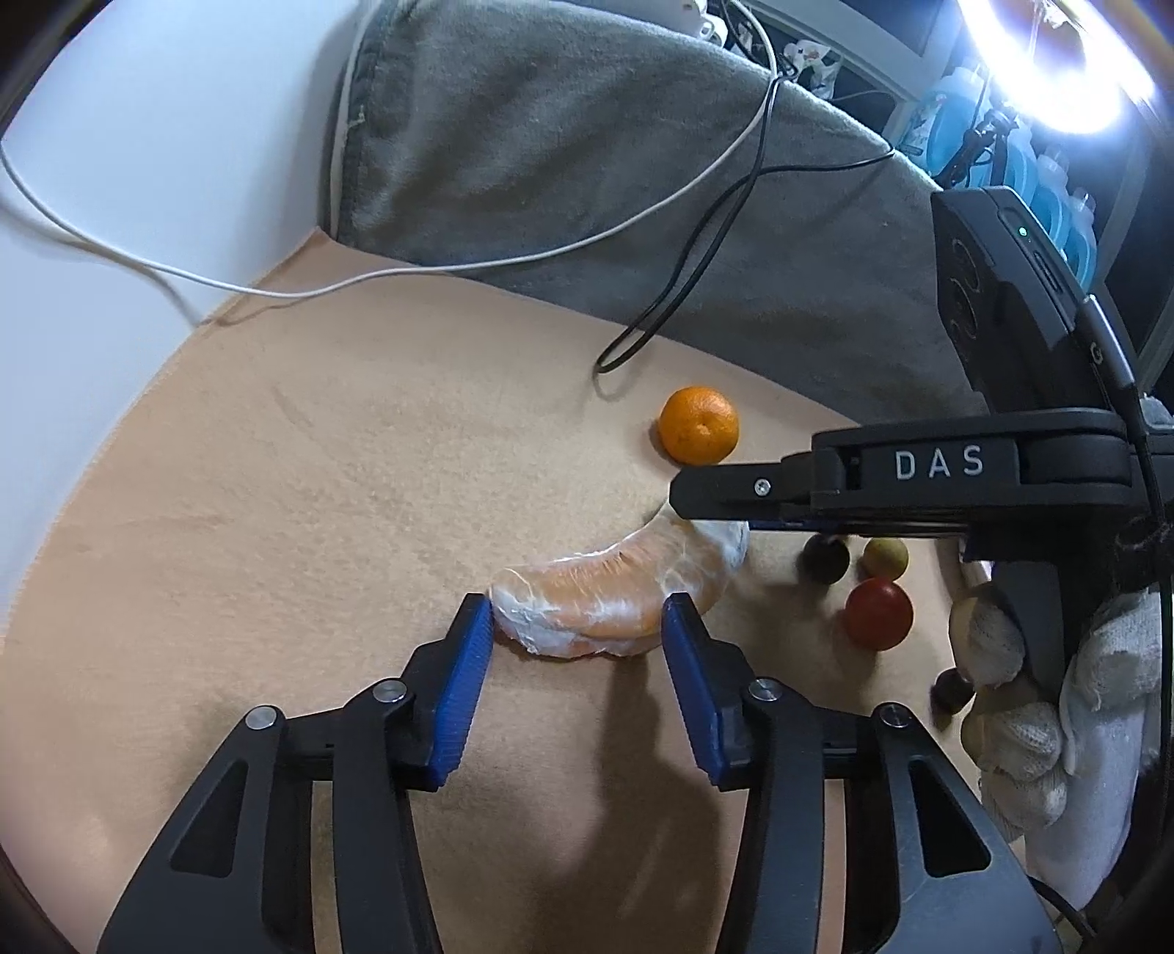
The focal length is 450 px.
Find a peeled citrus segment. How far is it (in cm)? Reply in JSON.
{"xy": [580, 604], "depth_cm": 11.7}
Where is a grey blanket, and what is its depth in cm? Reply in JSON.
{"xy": [507, 127], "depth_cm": 18.5}
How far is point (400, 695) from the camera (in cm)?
7.3
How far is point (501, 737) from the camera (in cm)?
10.5
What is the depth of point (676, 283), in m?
0.249
